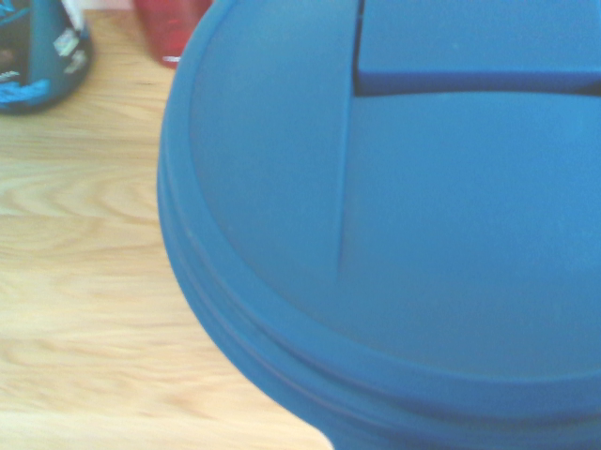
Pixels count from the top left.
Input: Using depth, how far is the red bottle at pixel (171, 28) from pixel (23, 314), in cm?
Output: 26.0 cm.
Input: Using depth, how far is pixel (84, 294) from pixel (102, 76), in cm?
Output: 20.9 cm.
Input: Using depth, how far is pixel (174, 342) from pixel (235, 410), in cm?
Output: 6.4 cm.
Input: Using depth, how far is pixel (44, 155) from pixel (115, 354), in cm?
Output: 18.7 cm.
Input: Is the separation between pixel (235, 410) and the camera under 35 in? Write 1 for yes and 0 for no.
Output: 1
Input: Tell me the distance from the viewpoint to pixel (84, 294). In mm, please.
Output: 415 mm.
